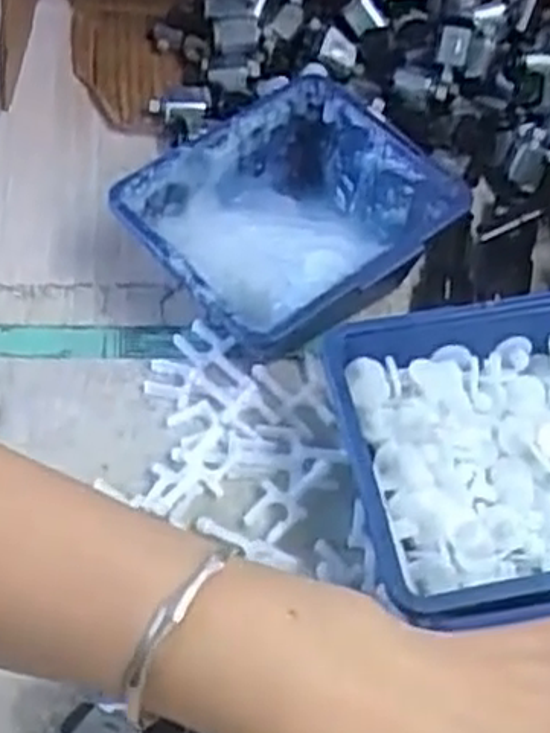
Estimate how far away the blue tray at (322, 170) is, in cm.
45.3
